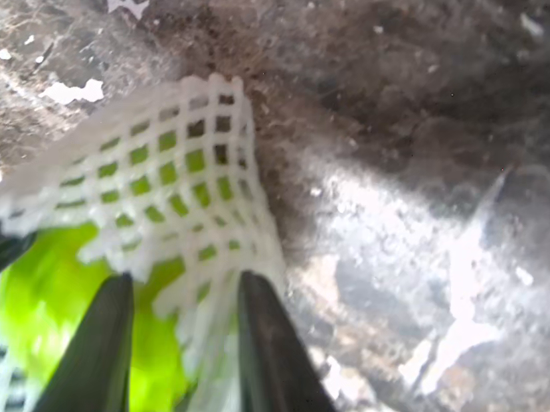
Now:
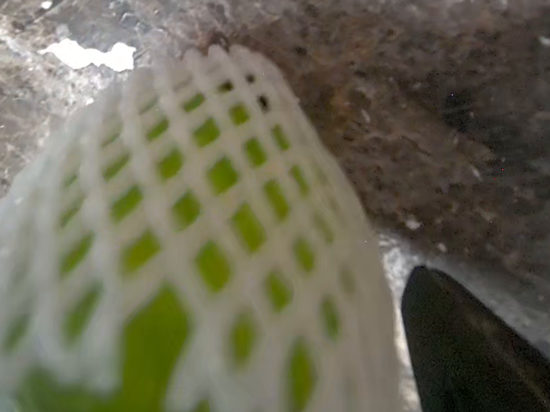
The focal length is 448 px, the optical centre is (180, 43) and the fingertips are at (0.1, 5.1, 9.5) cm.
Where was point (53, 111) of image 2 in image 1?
[55, 139]
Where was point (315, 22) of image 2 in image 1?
[217, 42]
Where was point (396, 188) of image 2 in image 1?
[298, 164]
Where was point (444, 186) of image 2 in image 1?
[332, 156]
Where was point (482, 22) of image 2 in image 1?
[330, 22]
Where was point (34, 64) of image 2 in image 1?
[37, 105]
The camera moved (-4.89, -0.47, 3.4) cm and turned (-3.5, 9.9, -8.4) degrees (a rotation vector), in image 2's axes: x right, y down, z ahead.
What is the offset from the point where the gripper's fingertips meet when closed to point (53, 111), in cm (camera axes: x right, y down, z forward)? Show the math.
In image 1: (55, 139)
Lens distortion: small
With the camera's turn undone = (55, 139) rotated by (3.5, -9.9, 8.4) degrees = (-43, 90)
Shift in x = -43 - 53 = -96 px
Pixels from centre = -43 - 180 = -223 px
Depth = (focal length × move right - pixels from centre × move ahead) / shift = (448 × (-4.89) - (-223) × 3.4) / (-96) = (-2190.72 - (-758.2)) / (-96) = -1432.52 / (-96) = 14.9 cm
Right of the camera ≈ -4.2 cm
Down from the camera ≈ 2.1 cm
From the fingertips = (right, down, depth) - fingertips = (-4.2, 2.1, 14.9) - (0.1, 5.1, 9.5) = (-4.3, -3.0, 5.4) cm
Between the fingers? no
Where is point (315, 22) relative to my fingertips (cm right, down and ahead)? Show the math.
In image 1: (217, 42)
Lens distortion: small
With the camera's turn undone = (217, 42) rotated by (3.5, -9.9, 8.4) degrees = (141, 14)
Shift in x = 141 - 315 = -174 px
Pixels from centre = 141 - 180 = -39 px
Depth = (focal length × move right - pixels from centre × move ahead) / shift = (448 × (-4.89) - (-39) × 3.4) / (-174) = (-2190.72 - (-132.6)) / (-174) = -2058.12 / (-174) = 11.8 cm
Right of the camera = (x - centre x) × depth / focal length = (315 - 180) × 11.8 / 448 = 3.6 cm
Down from the camera = (y - centre y) × depth / focal length = (22 - 43) × 11.8 / 448 = -0.6 cm
From the fingertips = (right, down, depth) - fingertips = (3.6, -0.6, 11.8) - (0.1, 5.1, 9.5) = (3.5, -5.7, 2.3) cm
Between the fingers? no
